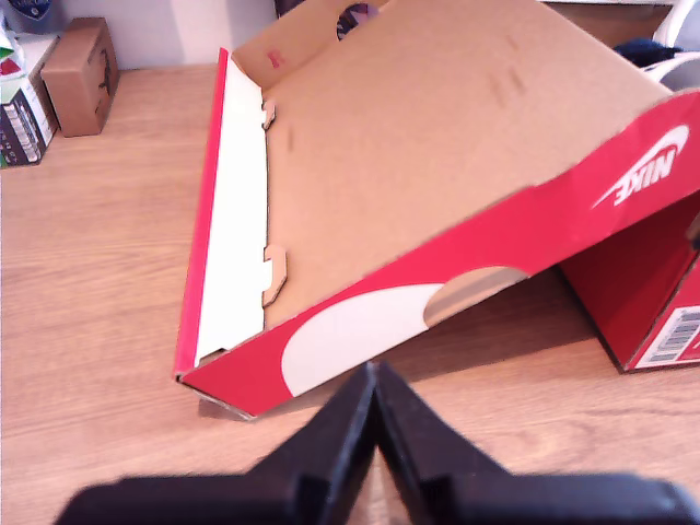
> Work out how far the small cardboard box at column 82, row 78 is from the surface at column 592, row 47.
14.4 in
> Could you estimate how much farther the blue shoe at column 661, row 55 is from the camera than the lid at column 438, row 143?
1.6 in
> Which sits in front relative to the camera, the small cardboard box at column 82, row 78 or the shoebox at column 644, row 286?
the shoebox
